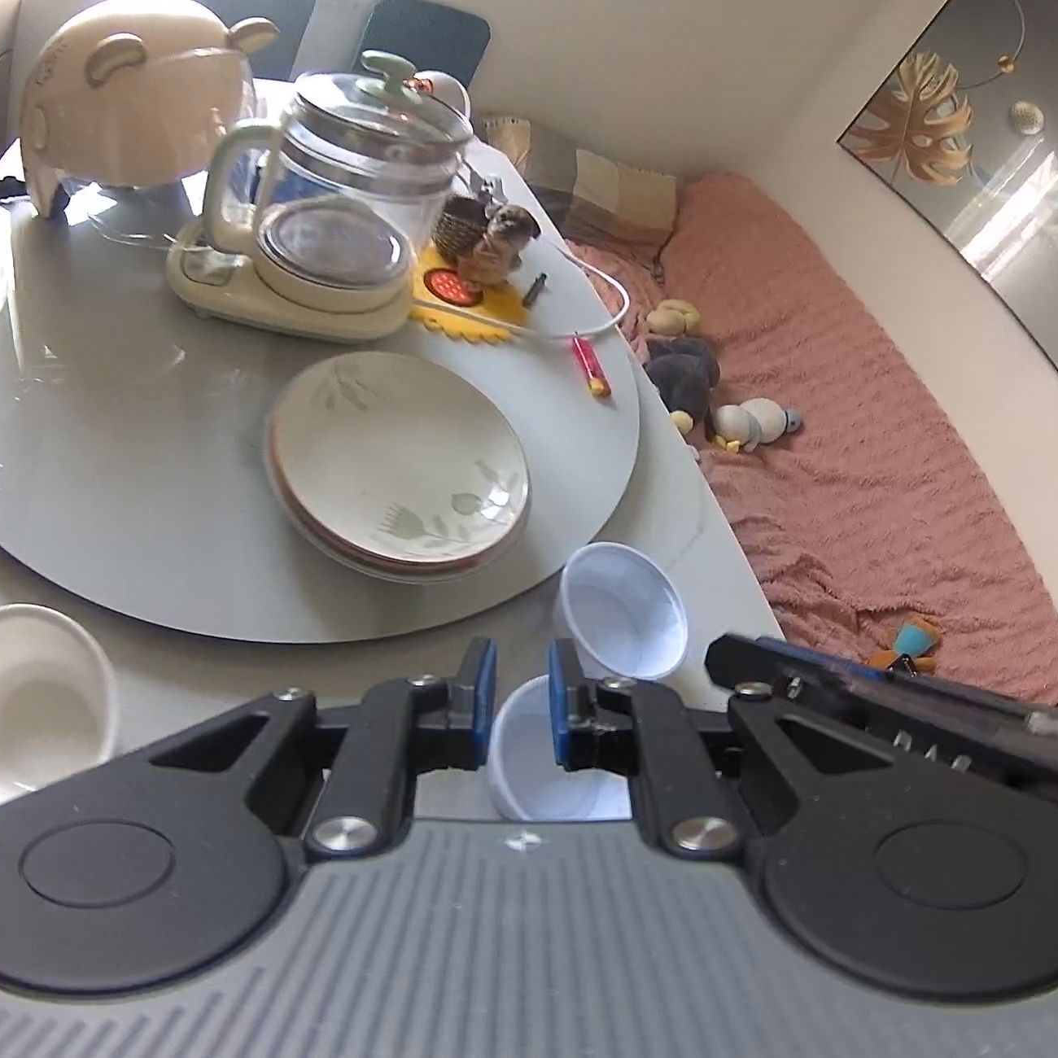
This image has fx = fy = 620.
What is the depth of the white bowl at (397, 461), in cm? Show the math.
Real size ~ 18.7 cm
Edges: (285, 388), (510, 535)
Apparent size = sqrt((510 - 285)**2 + (535 - 388)**2) = 269 px
Depth = focal length * real size / apparent size = 620 * 18.7 / 269 = 43.1 cm
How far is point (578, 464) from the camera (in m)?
0.569
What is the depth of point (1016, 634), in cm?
105.4
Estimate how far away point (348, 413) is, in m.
0.443
